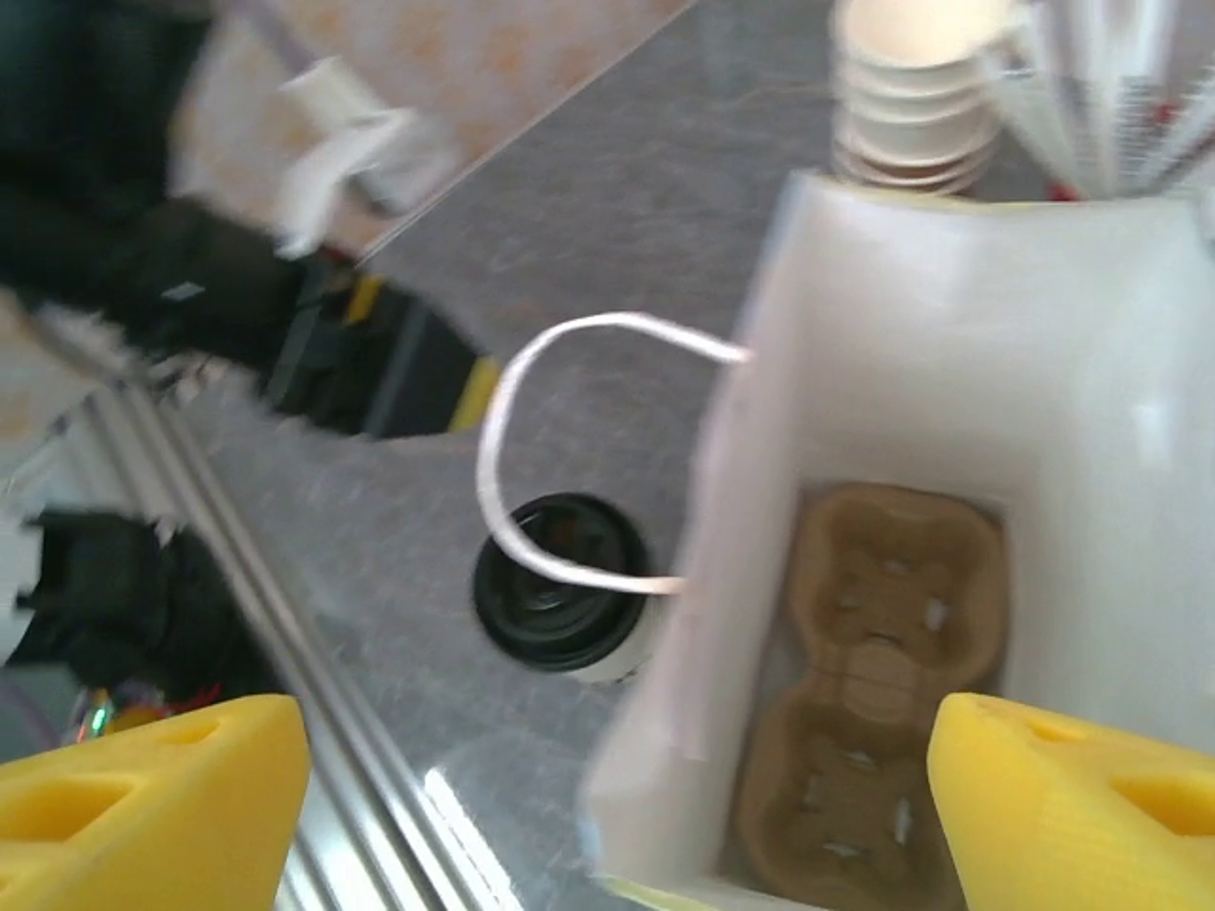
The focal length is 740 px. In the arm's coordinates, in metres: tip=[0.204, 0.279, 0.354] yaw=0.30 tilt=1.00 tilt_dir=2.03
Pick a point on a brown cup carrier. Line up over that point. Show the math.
Brown cup carrier: pixel (874, 703)
Going straight down, the gripper lands at: (765, 838)
Error right in the image ≈ 0.059 m
Error up in the image ≈ 0.057 m
Image right, in the arm's axes = (cos(yaw), sin(yaw)) = (cos(0.30), sin(0.30)) = (0.955, 0.296)
Image up, in the arm's axes = (-sin(yaw), cos(yaw)) = (-0.296, 0.955)
Move = error right × image right + error up × image up = 0.059 × (0.955, 0.296) + 0.057 × (-0.296, 0.955) = (0.039, 0.072) m
Goal = tip + move = (0.204, 0.279) + (0.039, 0.072) = (0.243, 0.351) m
Distance to move = √(0.039² + 0.072²) = 0.082 m
Lined up before the move (within 0.02 m)? 0.082 ≥ 0.02, so no
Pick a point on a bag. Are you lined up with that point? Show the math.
Bag: pixel (912, 323)
Going straight down, the gripper lands at: (765, 838)
Error right in the image ≈ 0.080 m
Error up in the image ≈ 0.160 m
Image right, in the arm's axes = (cos(yaw), sin(yaw)) = (cos(0.30), sin(0.30)) = (0.955, 0.296)
Image up, in the arm's axes = (-sin(yaw), cos(yaw)) = (-0.296, 0.955)
Move = error right × image right + error up × image up = 0.080 × (0.955, 0.296) + 0.160 × (-0.296, 0.955) = (0.029, 0.176) m
Goal = tip + move = (0.204, 0.279) + (0.029, 0.176) = (0.233, 0.455) m
Distance to move = √(0.029² + 0.176²) = 0.178 m
Lined up (within 0.02 m)? 0.178 ≥ 0.02, so no
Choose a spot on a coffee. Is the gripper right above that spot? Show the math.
Coffee: pixel (559, 608)
Going straight down, the gripper lands at: (765, 838)
Error right in the image ≈ -0.079 m
Error up in the image ≈ 0.091 m
Image right, in the arm's axes = (cos(yaw), sin(yaw)) = (cos(0.30), sin(0.30)) = (0.955, 0.296)
Image up, in the arm's axes = (-sin(yaw), cos(yaw)) = (-0.296, 0.955)
Move = error right × image right + error up × image up = -0.079 × (0.955, 0.296) + 0.091 × (-0.296, 0.955) = (-0.102, 0.064) m
Goal = tip + move = (0.204, 0.279) + (-0.102, 0.064) = (0.102, 0.343) m
Distance to move = √((-0.102)² + 0.064²) = 0.120 m
Lined up (within 0.02 m)? 0.120 ≥ 0.02, so no
